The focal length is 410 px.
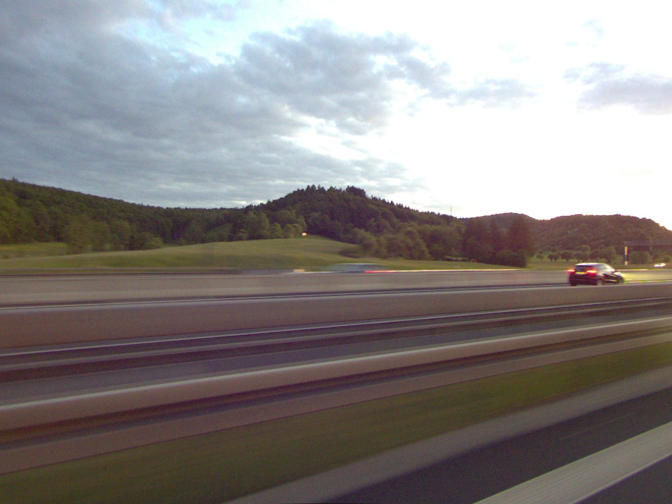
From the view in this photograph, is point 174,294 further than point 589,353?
Yes

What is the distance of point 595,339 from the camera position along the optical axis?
4.66 meters

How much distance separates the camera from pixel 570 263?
2606 centimetres

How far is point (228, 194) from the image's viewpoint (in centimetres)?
524

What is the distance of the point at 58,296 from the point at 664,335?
17339 mm

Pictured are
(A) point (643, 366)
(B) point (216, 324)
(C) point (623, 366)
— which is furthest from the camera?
(A) point (643, 366)

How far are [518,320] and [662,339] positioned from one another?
10.8 feet

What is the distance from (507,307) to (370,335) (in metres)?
2.93

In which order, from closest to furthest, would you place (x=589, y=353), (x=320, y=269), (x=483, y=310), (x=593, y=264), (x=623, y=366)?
(x=483, y=310)
(x=589, y=353)
(x=623, y=366)
(x=320, y=269)
(x=593, y=264)

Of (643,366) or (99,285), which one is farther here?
(99,285)

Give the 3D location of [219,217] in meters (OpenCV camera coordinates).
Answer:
(-1.51, -0.42, 5.32)

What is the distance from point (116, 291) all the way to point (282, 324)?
1562cm

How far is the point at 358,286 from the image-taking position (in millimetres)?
21917

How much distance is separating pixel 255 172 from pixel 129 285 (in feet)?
44.2

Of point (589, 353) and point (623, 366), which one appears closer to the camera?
point (589, 353)

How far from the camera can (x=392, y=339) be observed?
6668mm

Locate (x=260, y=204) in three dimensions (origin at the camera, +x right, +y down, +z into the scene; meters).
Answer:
(-0.94, -0.57, 5.14)

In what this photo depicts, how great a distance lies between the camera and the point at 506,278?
2827 centimetres

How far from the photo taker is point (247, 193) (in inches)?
201

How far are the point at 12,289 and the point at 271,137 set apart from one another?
14.4m

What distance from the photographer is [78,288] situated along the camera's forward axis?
15425mm

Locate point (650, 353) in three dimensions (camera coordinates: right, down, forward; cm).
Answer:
(479, 149, 635)

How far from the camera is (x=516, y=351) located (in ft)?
13.1
